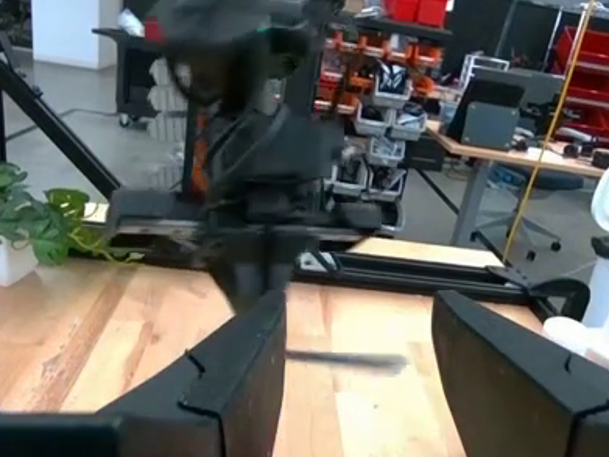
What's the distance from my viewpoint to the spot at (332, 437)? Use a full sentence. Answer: Looking through the camera, the spot at (332, 437) is about 0.43 meters away.
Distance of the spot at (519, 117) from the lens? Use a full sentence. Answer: From the viewpoint of this photo, the spot at (519, 117) is 2.17 meters away.
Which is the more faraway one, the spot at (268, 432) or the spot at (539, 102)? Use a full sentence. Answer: When the spot at (268, 432) and the spot at (539, 102) are compared by camera distance, the farther is the spot at (539, 102).
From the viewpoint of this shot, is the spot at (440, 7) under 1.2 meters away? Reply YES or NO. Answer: NO.
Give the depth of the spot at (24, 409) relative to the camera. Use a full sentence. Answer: The estimated depth of the spot at (24, 409) from the camera is 0.41 meters.
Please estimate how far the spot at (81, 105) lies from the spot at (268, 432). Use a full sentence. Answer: distance from the spot at (81, 105) to the spot at (268, 432) is roughly 4.18 meters
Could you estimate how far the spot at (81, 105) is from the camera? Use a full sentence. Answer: From where the picture was taken, the spot at (81, 105) is about 3.80 meters away.
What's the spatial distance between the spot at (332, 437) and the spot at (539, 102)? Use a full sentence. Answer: The spot at (332, 437) and the spot at (539, 102) are 2.22 meters apart.
